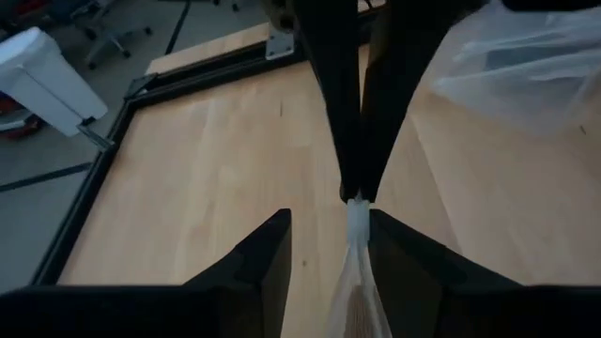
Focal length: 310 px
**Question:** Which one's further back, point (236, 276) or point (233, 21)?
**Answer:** point (233, 21)

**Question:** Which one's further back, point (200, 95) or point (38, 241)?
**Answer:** point (38, 241)

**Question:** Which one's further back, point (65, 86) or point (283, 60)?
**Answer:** point (65, 86)

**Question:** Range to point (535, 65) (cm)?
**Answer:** 28.5

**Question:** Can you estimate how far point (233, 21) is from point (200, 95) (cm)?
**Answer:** 242.5

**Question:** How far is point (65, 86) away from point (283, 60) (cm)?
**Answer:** 227.1

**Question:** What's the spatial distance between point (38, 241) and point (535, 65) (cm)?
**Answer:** 220.5

